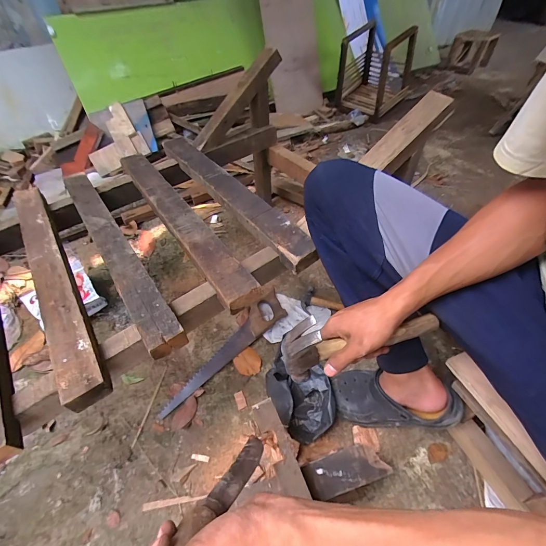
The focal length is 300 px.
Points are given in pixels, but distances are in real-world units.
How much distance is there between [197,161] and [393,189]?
1.737 feet

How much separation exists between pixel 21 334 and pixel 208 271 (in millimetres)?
684

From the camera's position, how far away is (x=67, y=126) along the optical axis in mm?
1311

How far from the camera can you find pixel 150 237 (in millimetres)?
1109

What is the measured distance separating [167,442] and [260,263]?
0.45 meters

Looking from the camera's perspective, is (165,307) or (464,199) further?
(464,199)

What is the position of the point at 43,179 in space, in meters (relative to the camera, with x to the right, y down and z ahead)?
(-0.947, -0.387, 1.253)

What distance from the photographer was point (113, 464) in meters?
0.64

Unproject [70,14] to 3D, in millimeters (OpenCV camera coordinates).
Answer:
(-723, -926, 1087)

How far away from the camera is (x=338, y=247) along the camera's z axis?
497mm

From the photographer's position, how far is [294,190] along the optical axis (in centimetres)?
121.7

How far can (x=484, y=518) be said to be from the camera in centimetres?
21.7

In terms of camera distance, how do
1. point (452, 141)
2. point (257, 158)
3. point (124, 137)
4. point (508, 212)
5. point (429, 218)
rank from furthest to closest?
1. point (452, 141)
2. point (124, 137)
3. point (257, 158)
4. point (429, 218)
5. point (508, 212)

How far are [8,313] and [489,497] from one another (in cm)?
125.2

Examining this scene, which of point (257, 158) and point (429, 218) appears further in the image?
point (257, 158)

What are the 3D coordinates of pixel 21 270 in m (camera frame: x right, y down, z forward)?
(-0.811, -0.009, 0.981)

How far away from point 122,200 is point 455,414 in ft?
2.88

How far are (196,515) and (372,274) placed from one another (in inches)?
15.04

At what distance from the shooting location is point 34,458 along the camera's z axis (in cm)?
64.5

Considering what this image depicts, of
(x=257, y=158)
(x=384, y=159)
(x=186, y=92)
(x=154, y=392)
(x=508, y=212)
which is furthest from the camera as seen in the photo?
(x=186, y=92)

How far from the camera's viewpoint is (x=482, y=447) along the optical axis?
59.2 cm

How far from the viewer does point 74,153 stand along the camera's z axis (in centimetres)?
120.7

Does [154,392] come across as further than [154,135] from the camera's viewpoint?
No
